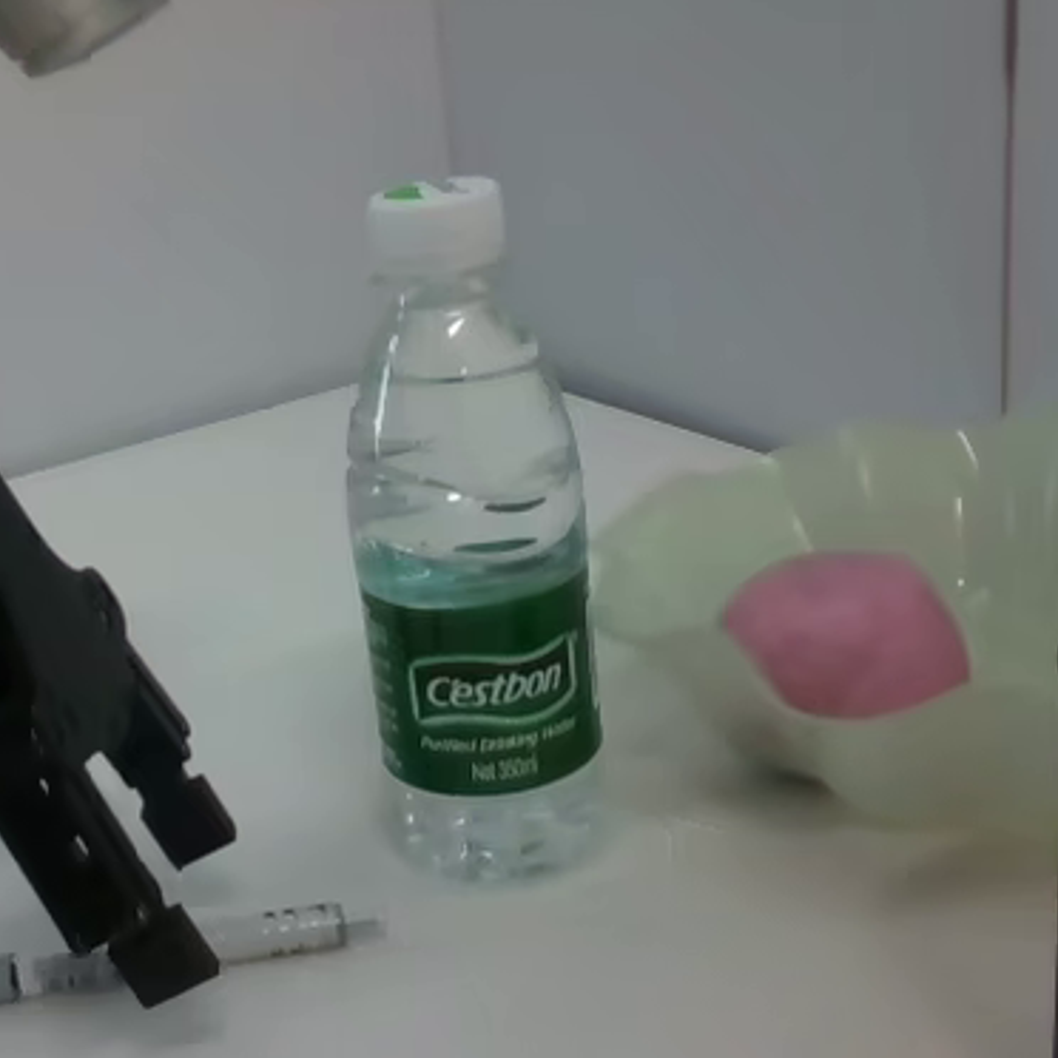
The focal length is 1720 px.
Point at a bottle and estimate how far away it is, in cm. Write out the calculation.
Location: (465, 476)
Opposite edges: (437, 184), (500, 878)
Size in the image = √((500 − 437)² + (878 − 184)²) = 697 px
Physical size ≈ 17.8 cm
Depth = focal length × physical size ÷ size in the image = 1720 × 17.8 ÷ 697 = 43.9 cm
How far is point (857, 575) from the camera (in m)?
0.459
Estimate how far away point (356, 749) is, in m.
0.544
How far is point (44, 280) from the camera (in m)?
0.852
